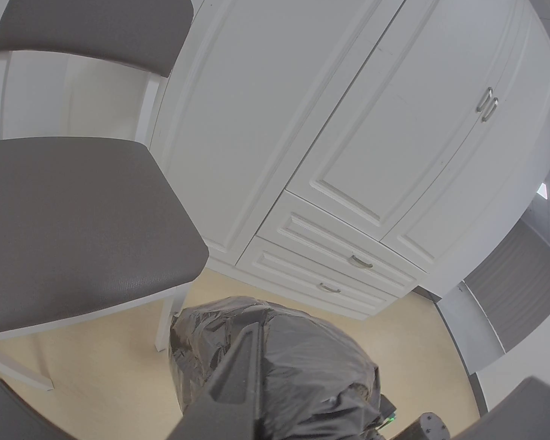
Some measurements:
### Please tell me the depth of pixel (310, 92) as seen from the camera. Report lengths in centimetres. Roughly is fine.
41 cm.

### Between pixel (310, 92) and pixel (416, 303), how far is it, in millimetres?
2043 mm.

